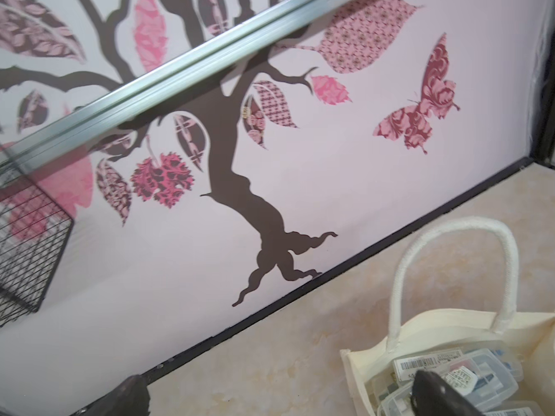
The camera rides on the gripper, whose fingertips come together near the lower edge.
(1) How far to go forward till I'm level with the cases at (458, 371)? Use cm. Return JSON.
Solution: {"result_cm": 14.1}
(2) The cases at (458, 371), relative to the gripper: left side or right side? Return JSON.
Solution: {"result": "right"}
